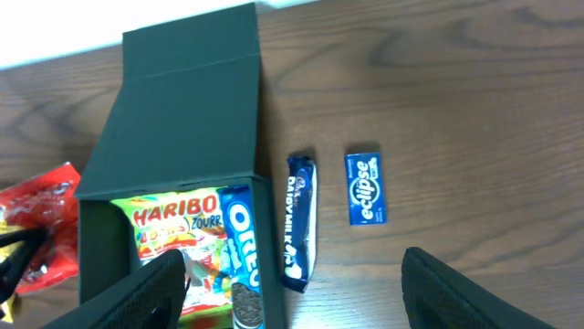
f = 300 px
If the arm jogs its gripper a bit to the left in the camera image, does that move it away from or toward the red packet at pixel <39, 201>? toward
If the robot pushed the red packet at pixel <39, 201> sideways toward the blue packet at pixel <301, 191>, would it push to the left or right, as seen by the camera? right
